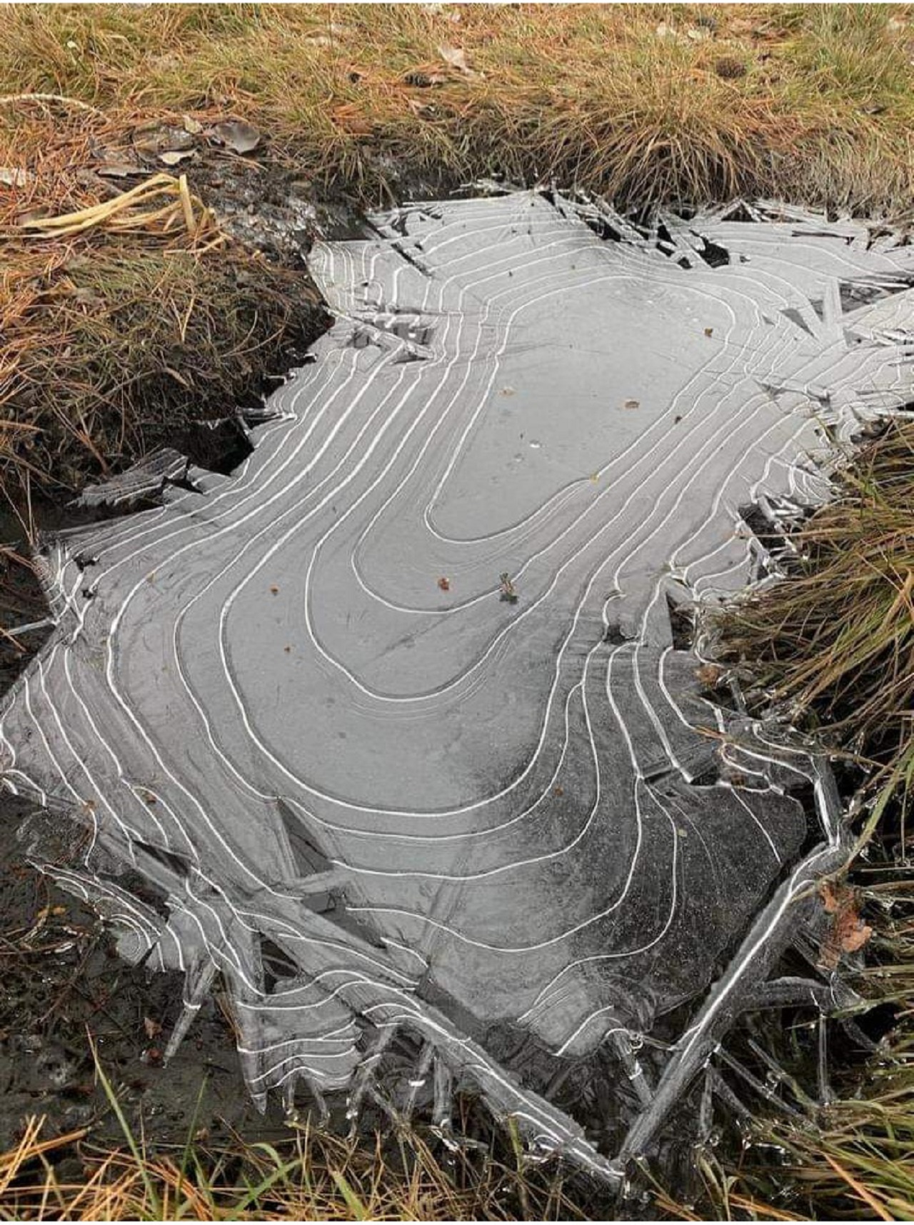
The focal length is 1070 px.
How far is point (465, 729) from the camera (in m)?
0.70
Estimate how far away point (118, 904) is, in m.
0.63
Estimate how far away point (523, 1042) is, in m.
0.59
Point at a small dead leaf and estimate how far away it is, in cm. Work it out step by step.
Location: (842, 923)
Edges: (836, 966), (840, 882)
Size in the image = √((840 - 836)² + (966 - 882)²) = 84 px
True size ≈ 5.0 cm
Depth = focal length · true size / size in the image = 1070 · 5.0 / 84 = 63.7 cm
